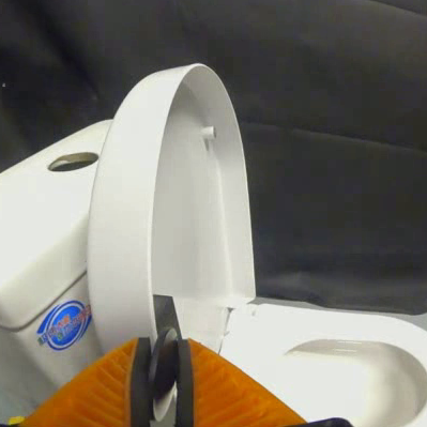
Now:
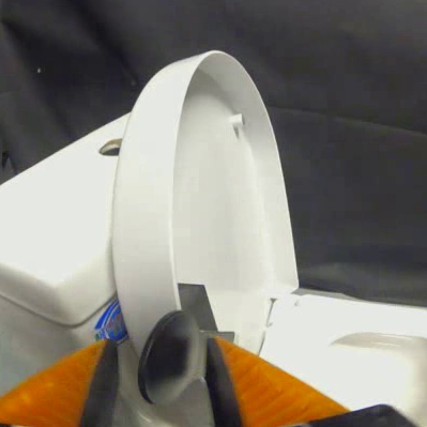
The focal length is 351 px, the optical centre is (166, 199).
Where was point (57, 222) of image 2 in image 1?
[1, 233]
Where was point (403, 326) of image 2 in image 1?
[367, 333]
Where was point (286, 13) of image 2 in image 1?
[244, 27]
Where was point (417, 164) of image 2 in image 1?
[377, 173]
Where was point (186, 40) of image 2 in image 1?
[146, 54]
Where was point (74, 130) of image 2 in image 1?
[35, 144]
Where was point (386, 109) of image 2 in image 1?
[344, 120]
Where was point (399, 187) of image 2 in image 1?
[359, 196]
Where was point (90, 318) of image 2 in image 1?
[31, 323]
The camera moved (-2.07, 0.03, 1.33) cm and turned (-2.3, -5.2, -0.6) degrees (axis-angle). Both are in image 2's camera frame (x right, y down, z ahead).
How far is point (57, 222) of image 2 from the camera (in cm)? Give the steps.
In image 1: (1, 233)
Lens distortion: too large to triangulate
Estimated depth ≈ 19.6 cm
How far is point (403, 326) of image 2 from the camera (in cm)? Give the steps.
In image 1: (367, 333)
Lens distortion: too large to triangulate
Estimated depth ≈ 43.5 cm
